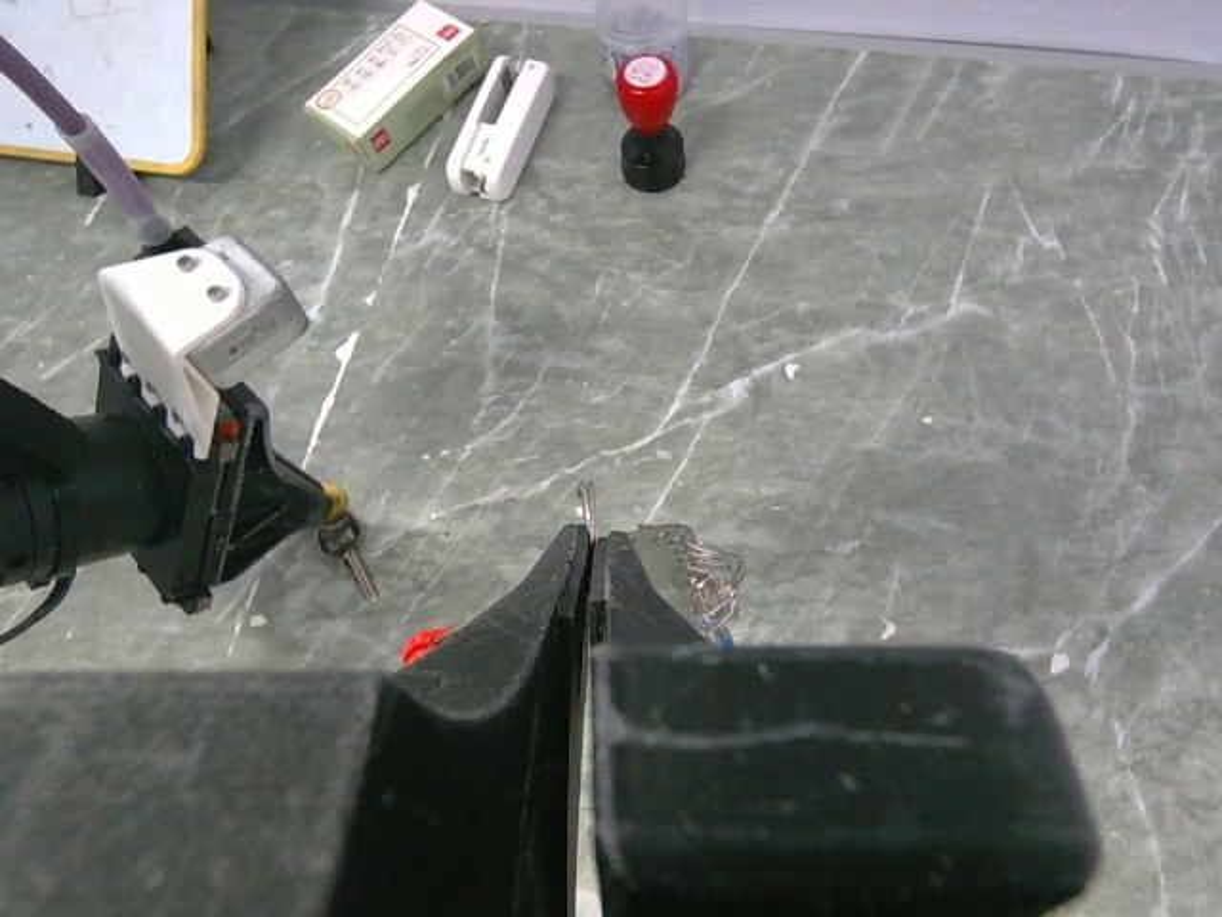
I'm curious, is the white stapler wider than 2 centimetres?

Yes

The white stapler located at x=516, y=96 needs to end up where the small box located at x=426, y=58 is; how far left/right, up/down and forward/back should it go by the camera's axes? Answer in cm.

Left by 6.0 centimetres; up by 3.0 centimetres; forward by 0.9 centimetres

